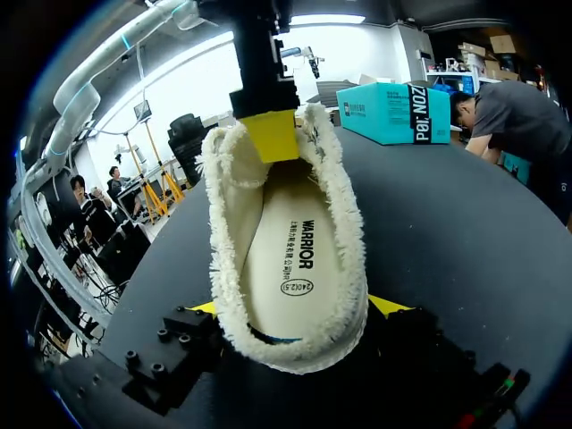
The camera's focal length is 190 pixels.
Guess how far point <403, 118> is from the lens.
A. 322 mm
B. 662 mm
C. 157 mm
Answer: A.
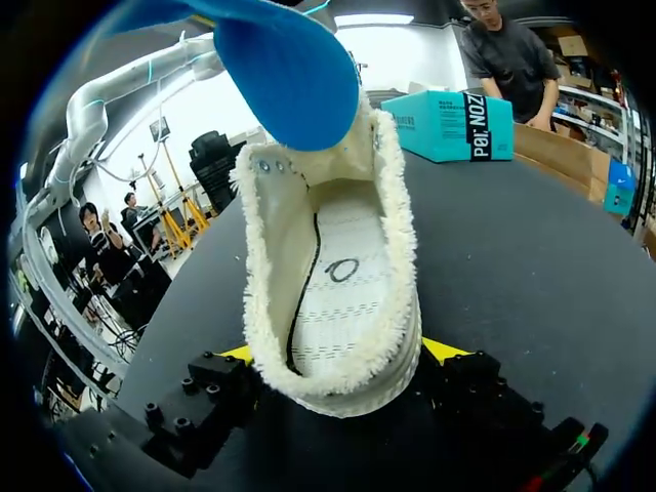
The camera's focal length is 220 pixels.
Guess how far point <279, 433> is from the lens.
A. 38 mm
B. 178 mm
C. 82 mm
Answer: C.
